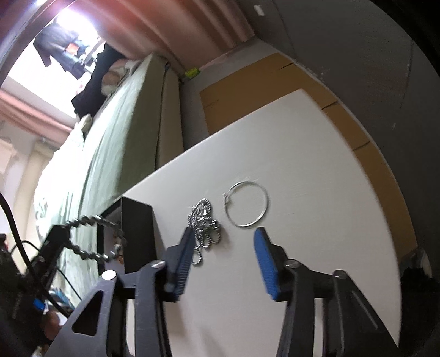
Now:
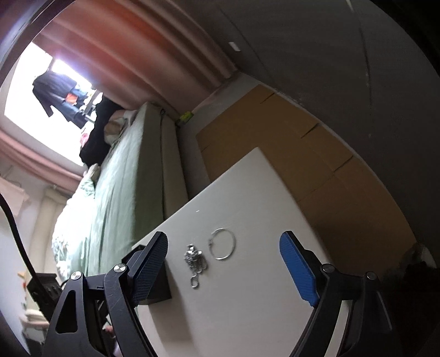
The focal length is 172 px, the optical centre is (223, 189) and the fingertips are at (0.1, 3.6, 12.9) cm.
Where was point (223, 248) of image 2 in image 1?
[248, 209]
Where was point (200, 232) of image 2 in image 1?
[208, 186]
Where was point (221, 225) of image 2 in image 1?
[245, 177]
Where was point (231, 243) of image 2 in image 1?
[263, 203]
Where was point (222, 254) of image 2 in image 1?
[246, 218]
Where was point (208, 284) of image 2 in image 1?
[217, 262]
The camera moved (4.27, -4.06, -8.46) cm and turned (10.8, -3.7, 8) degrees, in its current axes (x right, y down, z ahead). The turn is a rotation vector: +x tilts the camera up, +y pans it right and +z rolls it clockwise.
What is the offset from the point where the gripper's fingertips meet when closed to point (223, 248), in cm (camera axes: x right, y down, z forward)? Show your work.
Same point in image 1: (248, 209)
Lens distortion: small
Without the rotation = (248, 209) rotated by (-10.8, 3.7, -8) degrees = (266, 239)
Disparity in x = 266 - 223 = 43 px
Pixels from centre = 266 - 223 = 43 px
Depth = (focal length × move right - pixels from centre × move ahead) / disparity = (172 × 4.27 - 43 × (-8.46)) / 43 = (734.44 - (-363.78)) / 43 = 1098.22 / 43 = 25.5 cm
Right of the camera ≈ 0.0 cm
Down from the camera ≈ 9.1 cm
Offset = (right, down, depth) - fingertips = (0.0, 9.1, 25.5) - (0.1, 3.6, 12.9) = (-0.1, 5.5, 12.6) cm
Between the fingers? no
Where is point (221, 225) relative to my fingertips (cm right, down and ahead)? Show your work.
Same point in image 1: (245, 177)
Lens distortion: small
Without the rotation = (245, 177) rotated by (-10.8, 3.7, -8) degrees = (257, 206)
Disparity in x = 257 - 221 = 36 px
Pixels from centre = 257 - 223 = 34 px
Depth = (focal length × move right - pixels from centre × move ahead) / disparity = (172 × 4.27 - 34 × (-8.46)) / 36 = (734.44 - (-287.64)) / 36 = 1022.08 / 36 = 28.4 cm
Right of the camera ≈ -0.2 cm
Down from the camera ≈ 6.0 cm
Offset = (right, down, depth) - fingertips = (-0.2, 6.0, 28.4) - (0.1, 3.6, 12.9) = (-0.3, 2.4, 15.5) cm
Between the fingers? no
